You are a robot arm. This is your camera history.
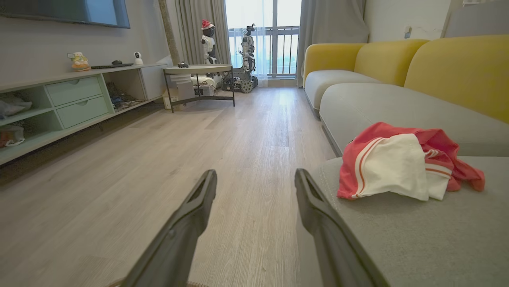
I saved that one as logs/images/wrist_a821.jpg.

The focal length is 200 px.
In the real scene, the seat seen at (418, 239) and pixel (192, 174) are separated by 1009 mm, point to point.
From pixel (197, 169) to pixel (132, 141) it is 787 mm.
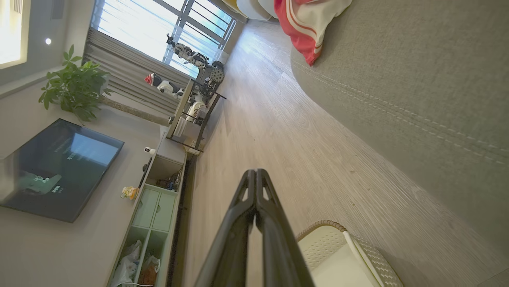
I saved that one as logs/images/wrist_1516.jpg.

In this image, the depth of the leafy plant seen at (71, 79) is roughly 2741 mm.
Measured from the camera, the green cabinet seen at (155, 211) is 1702 mm away.
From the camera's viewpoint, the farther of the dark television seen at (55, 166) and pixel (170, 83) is pixel (170, 83).
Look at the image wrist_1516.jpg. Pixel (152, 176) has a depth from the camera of 2366 mm.
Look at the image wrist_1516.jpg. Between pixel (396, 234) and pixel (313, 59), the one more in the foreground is pixel (313, 59).
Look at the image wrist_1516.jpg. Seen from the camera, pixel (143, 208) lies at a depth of 1656 mm.
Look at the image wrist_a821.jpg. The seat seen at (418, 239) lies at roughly 273 mm from the camera.
